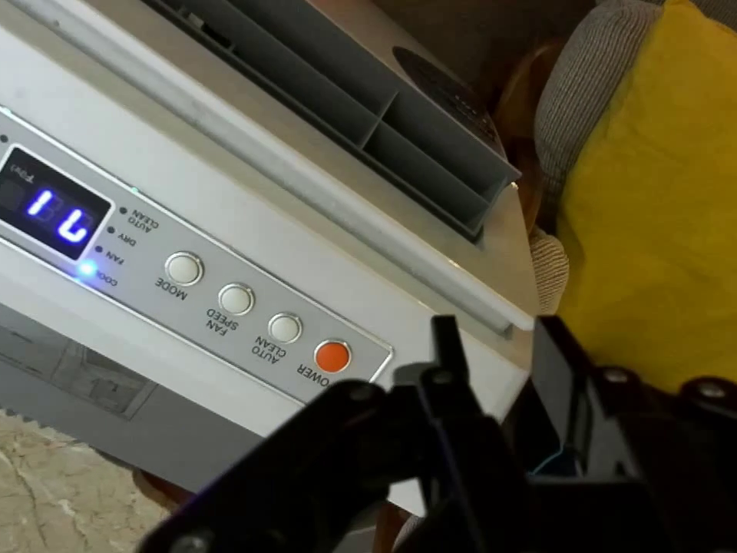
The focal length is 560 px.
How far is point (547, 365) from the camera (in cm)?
16.0
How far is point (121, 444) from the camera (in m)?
0.34
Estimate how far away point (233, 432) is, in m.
0.32
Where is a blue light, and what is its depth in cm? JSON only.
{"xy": [88, 267], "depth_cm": 23.6}
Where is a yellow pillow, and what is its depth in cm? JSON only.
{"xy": [722, 229], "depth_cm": 51.6}
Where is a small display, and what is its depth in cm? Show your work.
Pixel: (37, 198)
Endpoints: (29, 235), (63, 175)
Size in the image = √((63 − 29)² + (235 − 175)²) = 69 px
Real size ≈ 2.9 cm
Depth = focal length × real size / size in the image = 560 × 2.9 / 69 = 23.5 cm
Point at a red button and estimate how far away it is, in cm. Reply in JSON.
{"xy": [334, 350], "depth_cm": 26.6}
